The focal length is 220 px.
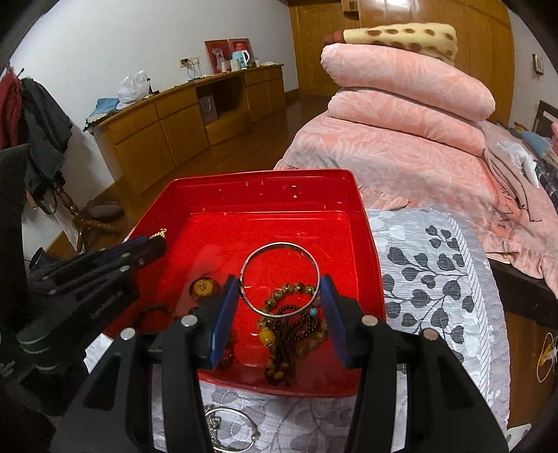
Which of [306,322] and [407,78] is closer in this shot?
[306,322]

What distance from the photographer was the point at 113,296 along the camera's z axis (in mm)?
79

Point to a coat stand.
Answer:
(83,223)

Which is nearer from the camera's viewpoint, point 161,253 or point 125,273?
point 125,273

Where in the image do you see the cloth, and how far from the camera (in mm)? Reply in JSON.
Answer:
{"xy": [429, 279], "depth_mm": 192}

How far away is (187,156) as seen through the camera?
152.7 centimetres

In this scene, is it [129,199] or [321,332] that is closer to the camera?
[321,332]

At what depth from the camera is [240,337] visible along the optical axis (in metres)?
0.181

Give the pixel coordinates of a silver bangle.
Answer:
(279, 249)

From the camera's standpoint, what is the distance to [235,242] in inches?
10.72

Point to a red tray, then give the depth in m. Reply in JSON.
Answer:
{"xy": [257, 188], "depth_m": 0.276}

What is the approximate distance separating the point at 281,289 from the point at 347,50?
77.3 centimetres

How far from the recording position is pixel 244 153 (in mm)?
1573

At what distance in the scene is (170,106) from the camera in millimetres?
1219

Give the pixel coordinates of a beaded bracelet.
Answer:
[293,328]

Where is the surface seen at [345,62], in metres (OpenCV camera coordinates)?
(0.222, -0.561, 0.539)

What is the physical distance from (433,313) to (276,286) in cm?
17.1

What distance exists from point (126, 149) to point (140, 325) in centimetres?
136.7

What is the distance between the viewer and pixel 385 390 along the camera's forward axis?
0.131 ft

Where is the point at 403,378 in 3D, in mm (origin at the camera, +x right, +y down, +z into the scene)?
(107, 130, 129)

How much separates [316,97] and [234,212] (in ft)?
11.216

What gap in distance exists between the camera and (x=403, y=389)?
0.122 meters
